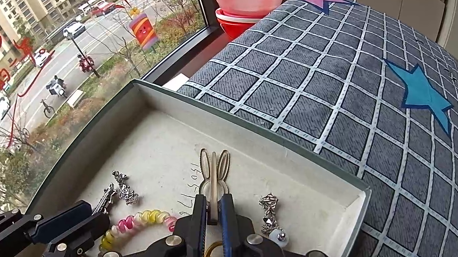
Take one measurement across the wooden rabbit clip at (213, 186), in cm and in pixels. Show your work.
Actual span ≈ 2.0 cm
Edge pixels: (199, 186), (227, 187)
Apparent span = √((227 − 199)² + (187 − 186)²) = 28 px
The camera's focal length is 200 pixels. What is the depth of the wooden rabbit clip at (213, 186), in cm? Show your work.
Distance = focal length × actual span / apparent span = 200 × 2.0 / 28 = 14.3 cm
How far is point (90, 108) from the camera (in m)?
0.738
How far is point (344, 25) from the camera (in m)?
0.224
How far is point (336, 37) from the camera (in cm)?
21.0
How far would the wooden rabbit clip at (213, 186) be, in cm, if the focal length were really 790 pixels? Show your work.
Distance = focal length × actual span / apparent span = 790 × 2.0 / 28 = 56.4 cm
